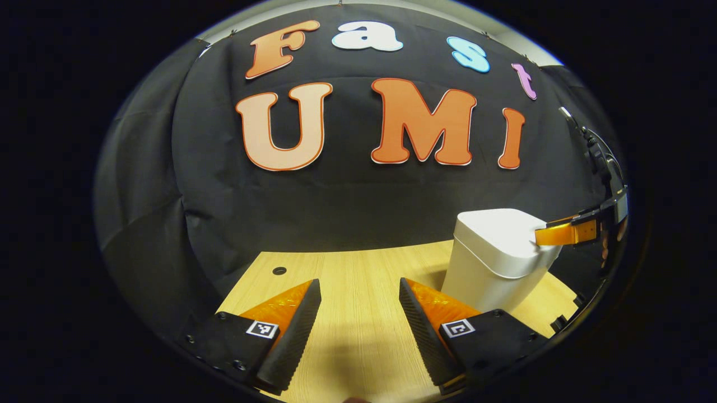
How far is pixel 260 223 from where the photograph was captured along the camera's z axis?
0.610 meters

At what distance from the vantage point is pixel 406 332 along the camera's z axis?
0.991 ft

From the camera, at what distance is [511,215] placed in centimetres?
34.7

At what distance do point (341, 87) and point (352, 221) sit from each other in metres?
0.523

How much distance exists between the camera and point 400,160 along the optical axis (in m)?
0.565

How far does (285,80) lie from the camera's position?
16.80 inches

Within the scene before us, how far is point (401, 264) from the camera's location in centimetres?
60.0

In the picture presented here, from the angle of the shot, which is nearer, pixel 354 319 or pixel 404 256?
pixel 354 319

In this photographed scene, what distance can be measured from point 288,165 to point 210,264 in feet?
1.799

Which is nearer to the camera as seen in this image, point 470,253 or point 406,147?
point 470,253

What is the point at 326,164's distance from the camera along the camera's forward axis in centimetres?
54.8

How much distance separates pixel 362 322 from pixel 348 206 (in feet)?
1.352

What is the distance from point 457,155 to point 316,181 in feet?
1.669

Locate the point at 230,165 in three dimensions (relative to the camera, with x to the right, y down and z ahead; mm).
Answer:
(-463, -164, 522)

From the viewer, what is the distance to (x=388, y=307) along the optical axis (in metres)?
0.399

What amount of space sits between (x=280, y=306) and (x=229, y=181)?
642 mm

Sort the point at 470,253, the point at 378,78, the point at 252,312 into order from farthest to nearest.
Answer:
1. the point at 378,78
2. the point at 470,253
3. the point at 252,312

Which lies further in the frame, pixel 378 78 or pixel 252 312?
pixel 378 78

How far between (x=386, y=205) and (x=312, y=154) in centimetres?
31.9

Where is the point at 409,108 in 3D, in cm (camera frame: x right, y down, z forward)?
(17.1, -35.9, 49.1)

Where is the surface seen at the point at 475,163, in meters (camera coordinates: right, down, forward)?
(0.453, -0.182, 0.567)

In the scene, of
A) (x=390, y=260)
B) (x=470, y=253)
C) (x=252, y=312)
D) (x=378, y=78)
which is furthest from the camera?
(x=390, y=260)

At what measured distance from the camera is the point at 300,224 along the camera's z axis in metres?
0.622
